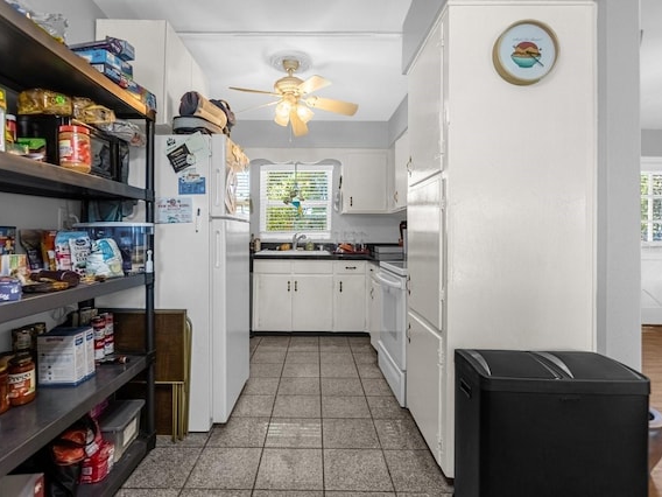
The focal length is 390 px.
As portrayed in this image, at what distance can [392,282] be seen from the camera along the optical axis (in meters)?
2.89

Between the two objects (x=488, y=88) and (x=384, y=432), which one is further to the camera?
(x=384, y=432)

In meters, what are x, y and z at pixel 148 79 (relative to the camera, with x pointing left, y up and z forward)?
(1.10, 1.01, 2.30)

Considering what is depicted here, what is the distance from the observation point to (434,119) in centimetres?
195

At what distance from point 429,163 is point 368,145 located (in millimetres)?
3058

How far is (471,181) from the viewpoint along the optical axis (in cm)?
175

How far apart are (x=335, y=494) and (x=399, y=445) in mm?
563

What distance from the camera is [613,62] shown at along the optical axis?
171 cm

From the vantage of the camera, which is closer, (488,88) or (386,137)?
(488,88)

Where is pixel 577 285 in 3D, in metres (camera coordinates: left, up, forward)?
(-1.08, -0.16, 1.76)

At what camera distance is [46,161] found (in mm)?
1413

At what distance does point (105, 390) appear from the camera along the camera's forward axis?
159cm

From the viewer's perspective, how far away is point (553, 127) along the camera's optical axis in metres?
1.75

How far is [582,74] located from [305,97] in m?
2.63

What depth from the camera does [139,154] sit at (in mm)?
2160

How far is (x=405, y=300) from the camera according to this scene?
2619 mm

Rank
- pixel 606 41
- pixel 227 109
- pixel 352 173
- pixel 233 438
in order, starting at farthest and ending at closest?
pixel 352 173 > pixel 227 109 > pixel 233 438 > pixel 606 41

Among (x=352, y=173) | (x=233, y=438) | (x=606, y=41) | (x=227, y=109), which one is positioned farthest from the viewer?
(x=352, y=173)

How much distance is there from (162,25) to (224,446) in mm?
2463

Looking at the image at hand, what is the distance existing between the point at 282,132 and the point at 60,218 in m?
3.34

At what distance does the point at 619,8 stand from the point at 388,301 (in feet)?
7.02

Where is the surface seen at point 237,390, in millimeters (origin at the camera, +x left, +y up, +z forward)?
(635, -954, 2604)

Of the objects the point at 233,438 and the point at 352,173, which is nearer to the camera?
the point at 233,438
